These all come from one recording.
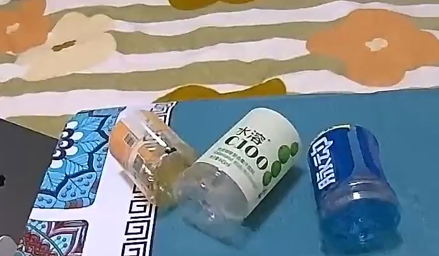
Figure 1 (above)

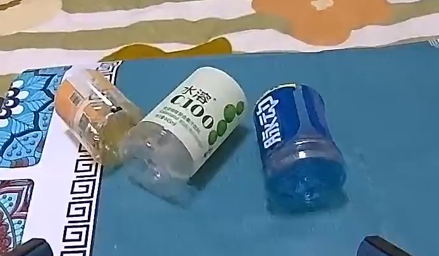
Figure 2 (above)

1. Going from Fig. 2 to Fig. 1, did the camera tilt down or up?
Up
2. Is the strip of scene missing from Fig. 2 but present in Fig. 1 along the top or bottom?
Top
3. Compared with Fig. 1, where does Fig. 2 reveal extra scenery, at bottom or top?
Bottom
